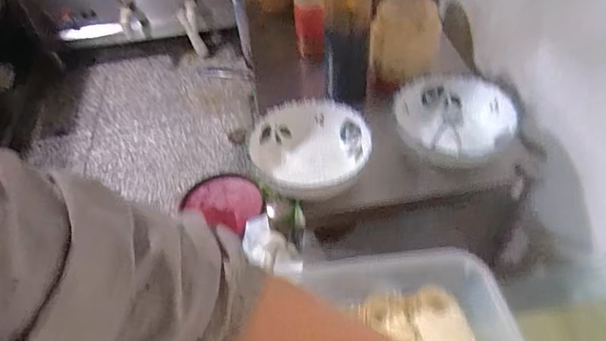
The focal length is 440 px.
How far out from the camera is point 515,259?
77.3 centimetres

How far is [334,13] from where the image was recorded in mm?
712

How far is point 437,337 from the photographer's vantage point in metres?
0.436

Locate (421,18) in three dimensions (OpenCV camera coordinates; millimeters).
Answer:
(188, -241, 697)

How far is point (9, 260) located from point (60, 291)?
25 mm

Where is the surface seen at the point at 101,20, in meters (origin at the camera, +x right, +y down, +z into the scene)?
(-0.916, -0.679, 1.990)

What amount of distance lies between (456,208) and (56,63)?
6.912ft

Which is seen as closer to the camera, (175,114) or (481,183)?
(481,183)

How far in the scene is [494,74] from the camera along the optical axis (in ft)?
2.744

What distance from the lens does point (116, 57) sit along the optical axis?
78.02 inches

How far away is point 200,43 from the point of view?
2126mm

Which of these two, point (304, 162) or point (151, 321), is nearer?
point (151, 321)

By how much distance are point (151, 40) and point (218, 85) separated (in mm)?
397

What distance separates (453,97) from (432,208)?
0.176 m

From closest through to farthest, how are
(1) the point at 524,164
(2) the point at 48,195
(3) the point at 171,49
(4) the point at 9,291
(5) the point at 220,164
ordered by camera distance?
(4) the point at 9,291 < (2) the point at 48,195 < (1) the point at 524,164 < (5) the point at 220,164 < (3) the point at 171,49

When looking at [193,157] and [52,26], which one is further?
[52,26]

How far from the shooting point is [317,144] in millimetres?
655

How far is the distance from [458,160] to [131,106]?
1667 mm

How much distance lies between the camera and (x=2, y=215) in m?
0.192

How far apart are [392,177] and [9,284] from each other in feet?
1.869

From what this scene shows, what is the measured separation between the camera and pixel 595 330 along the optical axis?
1.579 feet

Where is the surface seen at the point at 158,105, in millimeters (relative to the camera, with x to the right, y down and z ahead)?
(-596, -267, 1807)

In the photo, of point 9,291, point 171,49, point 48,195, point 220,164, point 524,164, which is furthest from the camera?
point 171,49
